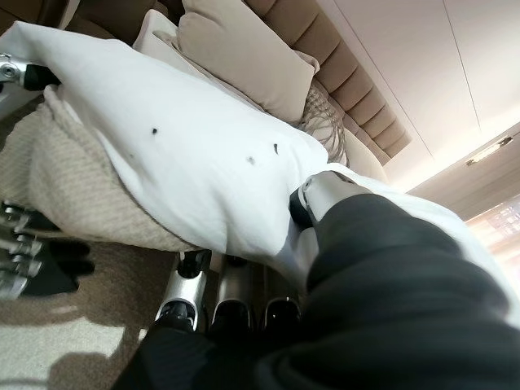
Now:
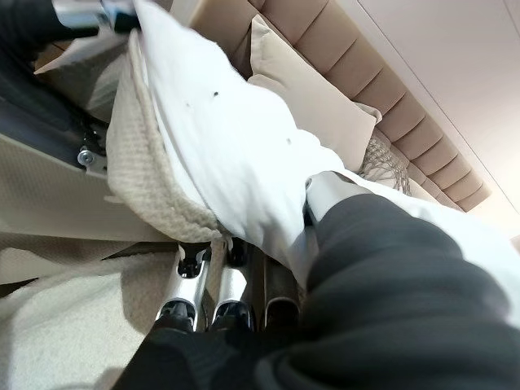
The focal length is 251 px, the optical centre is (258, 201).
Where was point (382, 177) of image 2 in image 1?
[320, 126]
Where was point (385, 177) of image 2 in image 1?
[323, 126]
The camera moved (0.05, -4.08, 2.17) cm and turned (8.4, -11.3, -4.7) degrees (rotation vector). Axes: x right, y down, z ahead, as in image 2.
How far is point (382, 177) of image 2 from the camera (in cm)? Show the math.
In image 1: (320, 126)
Lens distortion: small
Corrected for the turn = (320, 126) rotated by (-8.4, 11.3, 4.7) degrees = (378, 168)
Parallax in y = 168 − 177 = -9 px, too small to triangulate
Depth by eye ≈ 121.2 cm
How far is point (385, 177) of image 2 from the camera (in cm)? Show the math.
In image 1: (323, 126)
Lens distortion: small
Corrected for the turn = (323, 126) rotated by (-8.4, 11.3, 4.7) degrees = (381, 168)
Parallax in y = 168 − 177 = -9 px, too small to triangulate
Depth by eye ≈ 122.2 cm
